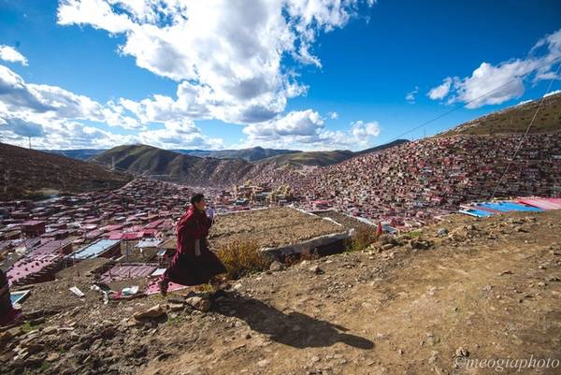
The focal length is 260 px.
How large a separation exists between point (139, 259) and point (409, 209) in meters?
28.0

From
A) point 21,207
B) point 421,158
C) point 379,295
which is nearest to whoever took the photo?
point 379,295

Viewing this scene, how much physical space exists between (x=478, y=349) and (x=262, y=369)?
84.0 inches

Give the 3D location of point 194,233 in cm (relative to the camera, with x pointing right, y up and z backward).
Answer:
(-131, -69, -387)

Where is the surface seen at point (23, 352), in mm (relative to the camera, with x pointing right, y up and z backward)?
(-2885, -1850, -2879)

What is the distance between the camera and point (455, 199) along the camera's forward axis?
29.2 metres

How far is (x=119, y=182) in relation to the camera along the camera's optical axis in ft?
194

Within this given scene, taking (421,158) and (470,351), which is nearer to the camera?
(470,351)

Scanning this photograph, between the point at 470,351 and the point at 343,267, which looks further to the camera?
the point at 343,267

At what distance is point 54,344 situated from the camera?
10.2ft

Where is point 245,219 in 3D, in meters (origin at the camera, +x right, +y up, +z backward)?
(-2.12, -1.92, -15.46)

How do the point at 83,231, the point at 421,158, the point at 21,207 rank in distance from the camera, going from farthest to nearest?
1. the point at 421,158
2. the point at 21,207
3. the point at 83,231

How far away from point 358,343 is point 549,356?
1.64 meters

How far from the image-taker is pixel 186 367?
106 inches

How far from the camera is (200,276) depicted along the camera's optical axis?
3953mm

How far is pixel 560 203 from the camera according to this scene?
36.5ft

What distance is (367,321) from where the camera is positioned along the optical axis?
129 inches

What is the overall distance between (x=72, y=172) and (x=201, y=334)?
68.0 meters

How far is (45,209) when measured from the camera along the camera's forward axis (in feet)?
103

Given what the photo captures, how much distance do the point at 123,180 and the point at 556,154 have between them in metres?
83.5

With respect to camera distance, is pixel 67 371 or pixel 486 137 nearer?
pixel 67 371

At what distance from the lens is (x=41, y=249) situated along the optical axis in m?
13.7

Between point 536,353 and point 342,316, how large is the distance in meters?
1.88
